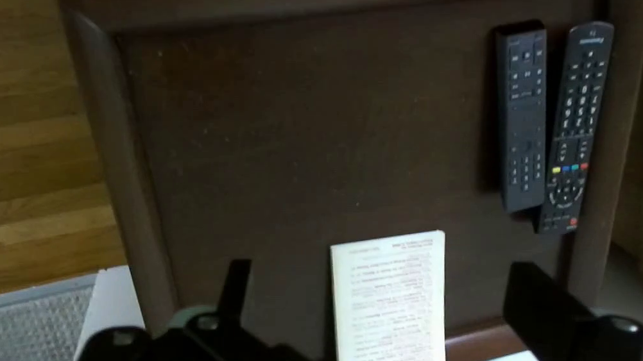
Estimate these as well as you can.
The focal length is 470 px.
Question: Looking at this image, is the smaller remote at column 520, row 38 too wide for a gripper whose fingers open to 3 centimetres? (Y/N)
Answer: Y

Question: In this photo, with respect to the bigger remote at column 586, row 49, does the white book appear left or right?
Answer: Left

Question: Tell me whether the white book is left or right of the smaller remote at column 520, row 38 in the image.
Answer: Left

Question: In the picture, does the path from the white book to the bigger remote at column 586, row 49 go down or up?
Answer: Up

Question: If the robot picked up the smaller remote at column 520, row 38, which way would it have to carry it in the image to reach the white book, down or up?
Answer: Down

